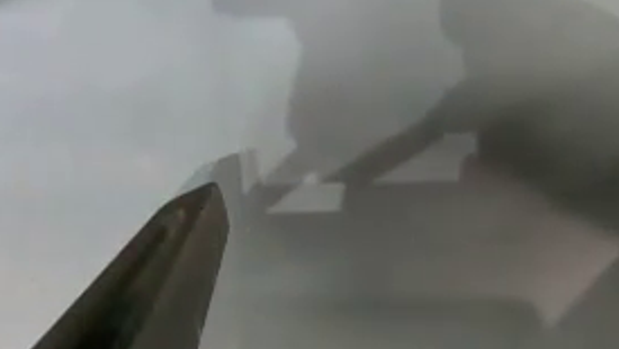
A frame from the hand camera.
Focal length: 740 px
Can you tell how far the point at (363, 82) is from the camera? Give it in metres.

around 0.156 metres

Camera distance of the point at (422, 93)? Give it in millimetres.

around 154 millimetres

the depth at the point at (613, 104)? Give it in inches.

around 5.9 inches

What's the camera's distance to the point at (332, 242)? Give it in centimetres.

around 15.6 centimetres

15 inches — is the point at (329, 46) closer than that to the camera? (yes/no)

yes

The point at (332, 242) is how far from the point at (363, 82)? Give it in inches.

around 1.3 inches

